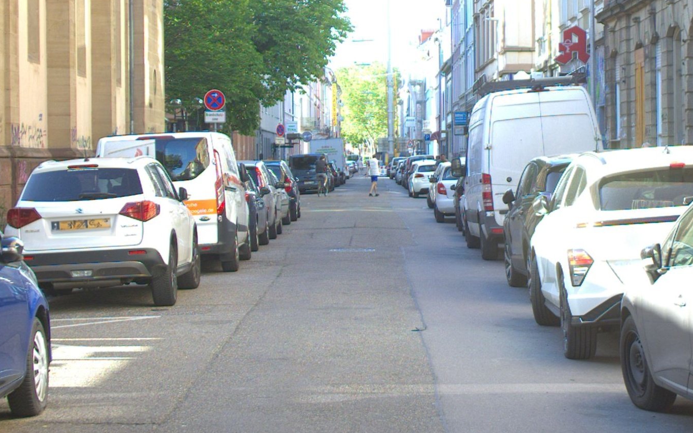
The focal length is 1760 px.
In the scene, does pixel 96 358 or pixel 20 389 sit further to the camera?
pixel 96 358

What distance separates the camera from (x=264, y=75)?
58497 mm

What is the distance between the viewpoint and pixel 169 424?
403 inches

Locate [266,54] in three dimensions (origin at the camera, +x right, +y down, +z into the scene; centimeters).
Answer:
(-296, -595, 6467)

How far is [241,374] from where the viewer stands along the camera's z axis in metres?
12.4

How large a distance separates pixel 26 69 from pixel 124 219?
13847mm

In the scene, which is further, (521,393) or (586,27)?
(586,27)

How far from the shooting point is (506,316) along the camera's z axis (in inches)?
678

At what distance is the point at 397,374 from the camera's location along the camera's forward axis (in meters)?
12.4

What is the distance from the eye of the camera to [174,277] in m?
18.4

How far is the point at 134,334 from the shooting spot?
15406 millimetres

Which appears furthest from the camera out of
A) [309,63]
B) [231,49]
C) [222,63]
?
[309,63]

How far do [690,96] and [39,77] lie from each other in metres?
12.7

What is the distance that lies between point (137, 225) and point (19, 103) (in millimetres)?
13568

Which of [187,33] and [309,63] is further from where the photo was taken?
[309,63]

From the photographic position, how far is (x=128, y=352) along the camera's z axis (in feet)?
45.7

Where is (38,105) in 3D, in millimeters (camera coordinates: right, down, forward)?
(-6077, -2178, 34766)

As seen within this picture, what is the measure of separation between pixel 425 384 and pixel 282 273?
445 inches

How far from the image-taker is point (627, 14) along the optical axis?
38.6 metres

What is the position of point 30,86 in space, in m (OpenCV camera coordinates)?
(-5.65, -2.30, 31.53)

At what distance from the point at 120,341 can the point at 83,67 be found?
917 inches

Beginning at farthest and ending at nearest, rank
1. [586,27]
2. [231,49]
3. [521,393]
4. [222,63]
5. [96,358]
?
[222,63] → [231,49] → [586,27] → [96,358] → [521,393]

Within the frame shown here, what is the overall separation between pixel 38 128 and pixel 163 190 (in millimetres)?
16938
